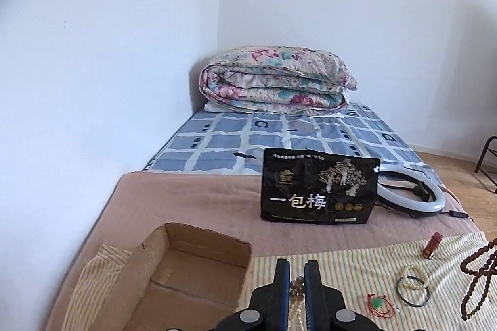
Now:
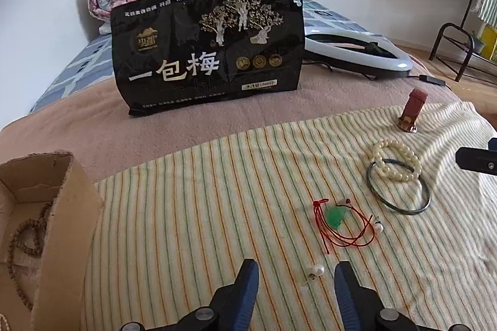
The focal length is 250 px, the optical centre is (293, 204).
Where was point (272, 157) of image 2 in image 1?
[350, 268]
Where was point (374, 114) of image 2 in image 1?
[409, 246]
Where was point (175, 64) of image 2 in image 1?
[300, 198]
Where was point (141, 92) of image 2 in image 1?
[274, 207]
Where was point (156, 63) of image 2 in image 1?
[289, 194]
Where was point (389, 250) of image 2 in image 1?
[400, 322]
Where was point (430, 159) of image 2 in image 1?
[436, 277]
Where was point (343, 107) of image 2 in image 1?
[392, 240]
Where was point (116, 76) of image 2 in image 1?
[262, 193]
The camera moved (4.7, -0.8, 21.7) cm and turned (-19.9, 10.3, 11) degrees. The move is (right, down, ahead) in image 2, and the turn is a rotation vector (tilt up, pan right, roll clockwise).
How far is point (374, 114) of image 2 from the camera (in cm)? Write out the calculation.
In image 1: (409, 246)
Lens distortion: too large to triangulate
Depth by eye: about 29.5 cm
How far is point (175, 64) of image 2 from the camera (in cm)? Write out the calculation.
In image 1: (300, 198)
Lens distortion: too large to triangulate
Depth by eye: about 23.1 cm
